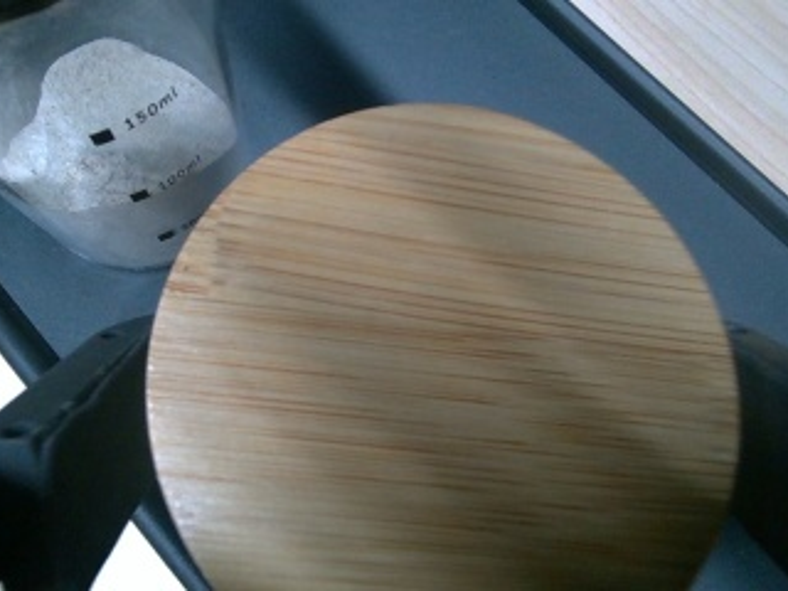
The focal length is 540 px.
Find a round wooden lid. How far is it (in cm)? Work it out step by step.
Pixel: (442, 397)
Opposite edges: (151, 348), (727, 348)
Size in pixels = 727 - 151 = 576 px
Real size ≈ 6.5 cm
Distance from the camera = focal length × real size / size in pixels = 540 × 6.5 / 576 = 6.1 cm
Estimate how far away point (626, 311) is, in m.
0.064
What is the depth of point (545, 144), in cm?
6.9
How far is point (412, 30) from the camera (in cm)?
17.9
